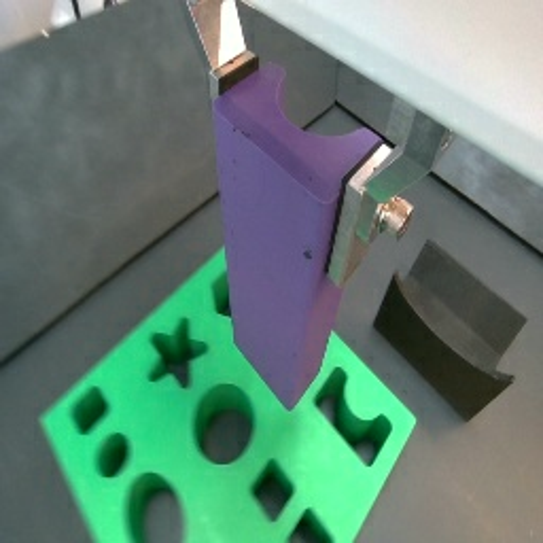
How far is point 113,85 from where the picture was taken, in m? 0.392 m
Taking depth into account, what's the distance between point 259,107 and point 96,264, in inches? 12.7 in
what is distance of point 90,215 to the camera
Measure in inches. 15.2 in
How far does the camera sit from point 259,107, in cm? 13.9 cm
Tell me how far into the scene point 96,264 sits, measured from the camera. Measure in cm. 39.1 cm
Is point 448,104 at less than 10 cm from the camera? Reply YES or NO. YES
